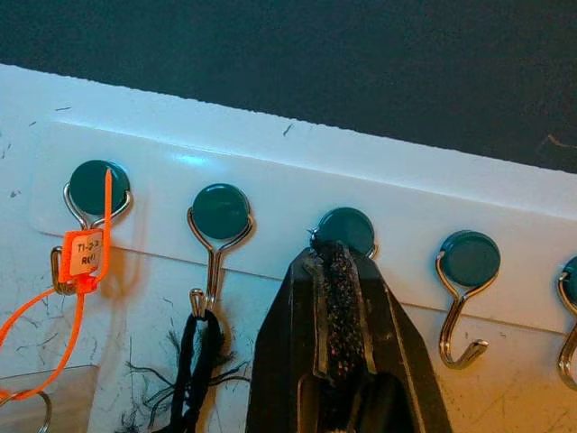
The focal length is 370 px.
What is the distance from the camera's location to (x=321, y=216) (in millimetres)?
118

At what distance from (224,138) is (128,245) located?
47 mm

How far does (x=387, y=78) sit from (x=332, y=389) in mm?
98

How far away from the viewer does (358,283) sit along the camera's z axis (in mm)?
82

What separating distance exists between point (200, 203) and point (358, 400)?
7.3cm

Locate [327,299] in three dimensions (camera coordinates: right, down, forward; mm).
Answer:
(8, 19, 80)

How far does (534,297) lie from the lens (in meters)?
0.12

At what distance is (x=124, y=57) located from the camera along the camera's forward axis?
121mm

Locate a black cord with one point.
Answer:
(208, 347)

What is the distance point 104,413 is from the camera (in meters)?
0.12

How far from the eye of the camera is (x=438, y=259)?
0.12 metres

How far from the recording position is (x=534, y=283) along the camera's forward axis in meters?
0.12

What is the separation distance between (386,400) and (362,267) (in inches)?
1.20

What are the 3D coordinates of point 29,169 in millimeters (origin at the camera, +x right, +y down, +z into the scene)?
(-86, -14, 120)

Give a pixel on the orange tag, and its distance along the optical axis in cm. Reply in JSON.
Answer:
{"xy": [84, 253], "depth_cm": 10.3}

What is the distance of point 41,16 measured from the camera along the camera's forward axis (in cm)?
12.1
